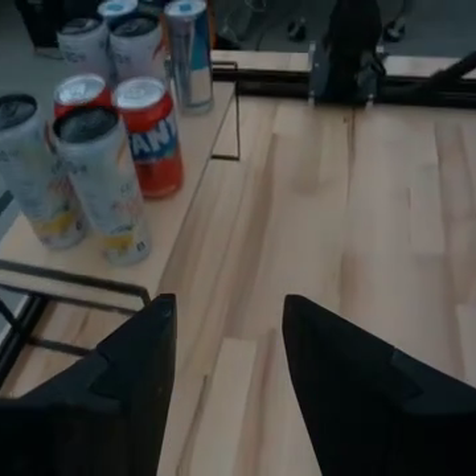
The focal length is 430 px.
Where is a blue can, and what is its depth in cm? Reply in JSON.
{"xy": [189, 21], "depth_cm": 50.1}
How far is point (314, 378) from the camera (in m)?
0.086
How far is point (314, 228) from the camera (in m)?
0.636
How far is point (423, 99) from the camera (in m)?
0.790
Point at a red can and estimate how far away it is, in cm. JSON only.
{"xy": [143, 101], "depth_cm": 41.3}
